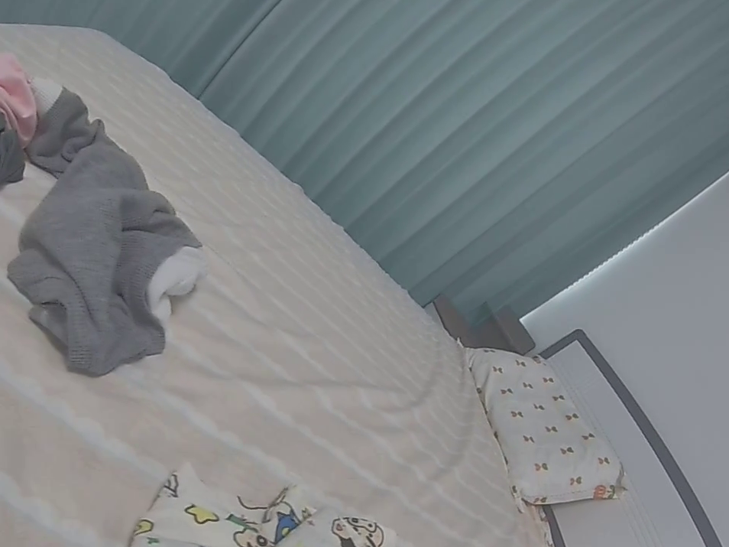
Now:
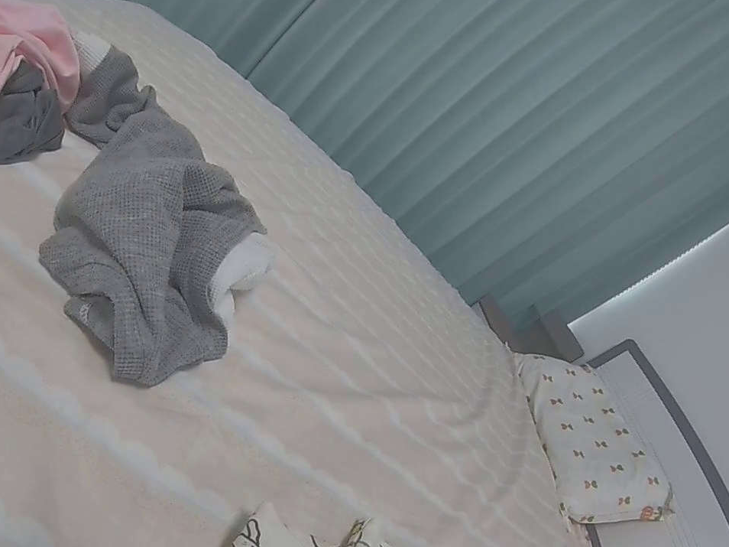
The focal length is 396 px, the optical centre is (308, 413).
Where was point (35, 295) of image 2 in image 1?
[5, 304]
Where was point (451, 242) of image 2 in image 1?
[406, 242]
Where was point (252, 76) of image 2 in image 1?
[206, 93]
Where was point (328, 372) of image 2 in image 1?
[261, 364]
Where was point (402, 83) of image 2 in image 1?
[348, 96]
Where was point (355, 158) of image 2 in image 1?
[309, 165]
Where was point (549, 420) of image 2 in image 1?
[499, 409]
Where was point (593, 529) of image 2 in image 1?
[549, 510]
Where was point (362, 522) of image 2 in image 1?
[287, 488]
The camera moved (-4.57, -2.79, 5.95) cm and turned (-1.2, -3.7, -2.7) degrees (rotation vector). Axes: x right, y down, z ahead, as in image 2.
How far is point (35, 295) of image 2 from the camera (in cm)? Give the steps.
In image 1: (5, 304)
Lens distortion: too large to triangulate
Depth by eye ≈ 22.9 cm
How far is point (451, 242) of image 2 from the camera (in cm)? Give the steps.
In image 1: (406, 242)
Lens distortion: too large to triangulate
Depth by eye ≈ 145.8 cm
